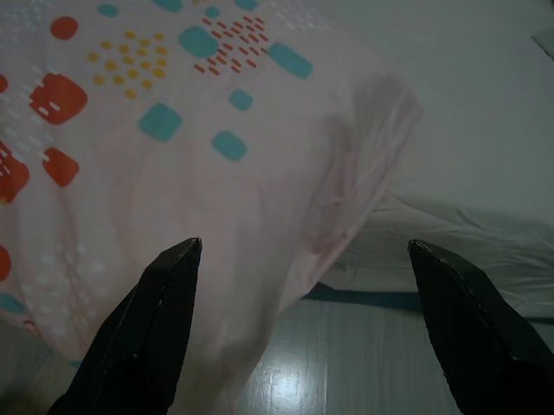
Input: Estimate the distance from the camera to the floor at pixel [345, 354].
Output: 76.0 centimeters
Input: Between pixel [28, 92] and pixel [250, 35], how much farther out is the latter?
Output: 4.3 centimeters
Input: What distance separates the floor at pixel [345, 354] from pixel [531, 220]?
Output: 48.2 centimeters
